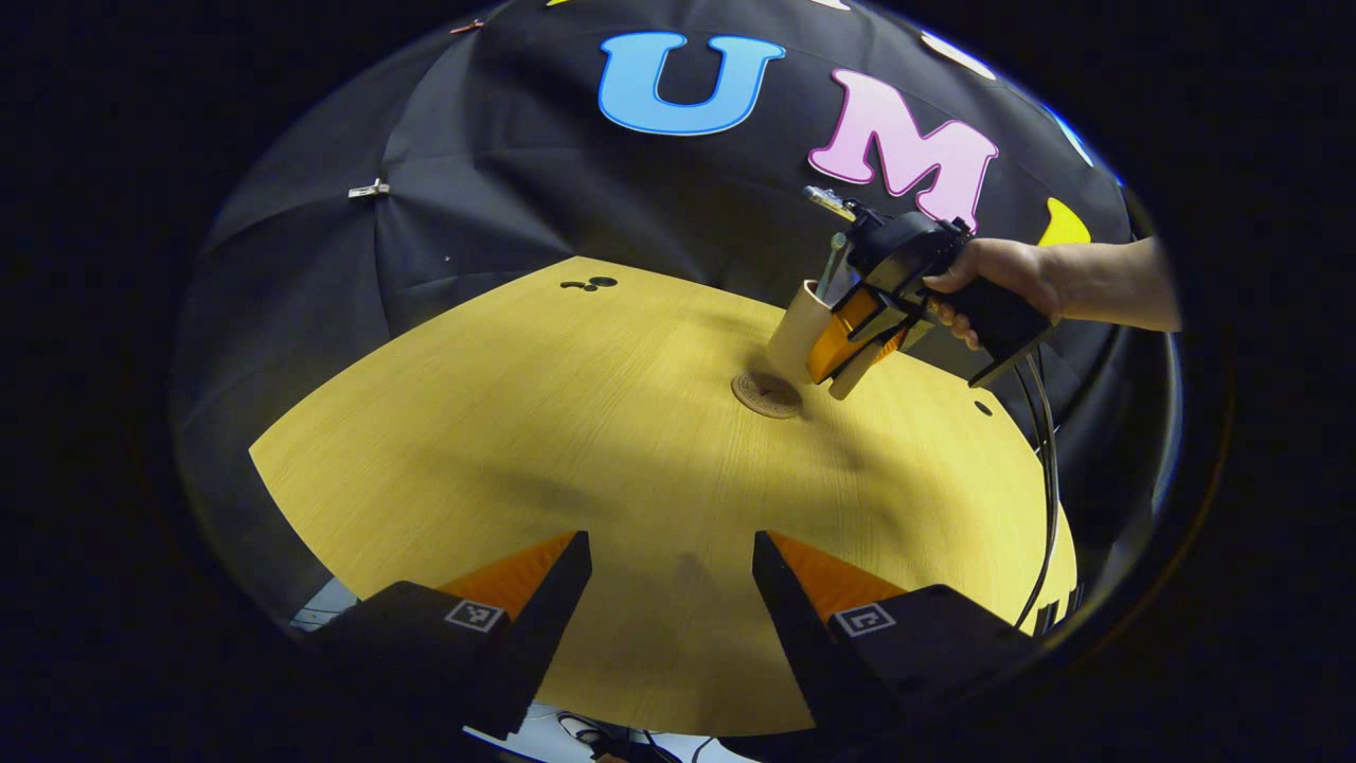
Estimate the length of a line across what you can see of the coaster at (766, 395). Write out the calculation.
Physical span ≈ 8.8 cm
Edge pixels: (732, 380), (801, 408)
Span in pixels = √((801 − 732)² + (408 − 380)²) = 74 px
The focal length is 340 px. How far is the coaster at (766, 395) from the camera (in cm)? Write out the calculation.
Distance = focal length × physical span ÷ span in pixels = 340 × 8.8 ÷ 74 = 40.4 cm
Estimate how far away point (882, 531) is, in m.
0.24
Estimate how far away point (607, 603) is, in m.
0.16
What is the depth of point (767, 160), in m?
0.44
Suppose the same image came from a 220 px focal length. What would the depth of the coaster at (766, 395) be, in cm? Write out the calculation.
Distance = focal length × physical span ÷ span in pixels = 220 × 8.8 ÷ 74 = 26.2 cm
